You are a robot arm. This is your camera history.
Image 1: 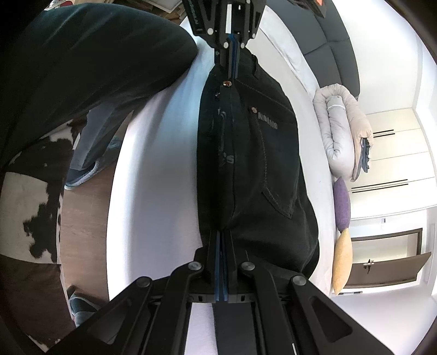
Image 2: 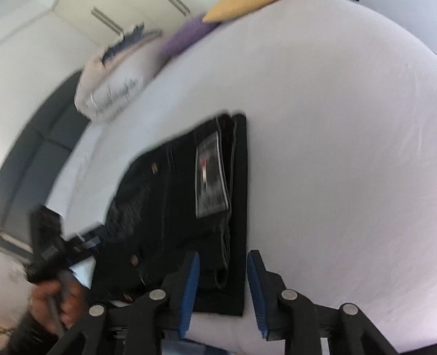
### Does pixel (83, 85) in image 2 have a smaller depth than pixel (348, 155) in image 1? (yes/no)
No.

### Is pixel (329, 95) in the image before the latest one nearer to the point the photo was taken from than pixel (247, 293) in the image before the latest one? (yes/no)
No.

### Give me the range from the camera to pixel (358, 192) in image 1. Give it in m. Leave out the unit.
2.33

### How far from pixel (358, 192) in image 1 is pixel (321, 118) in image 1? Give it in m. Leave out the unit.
2.30

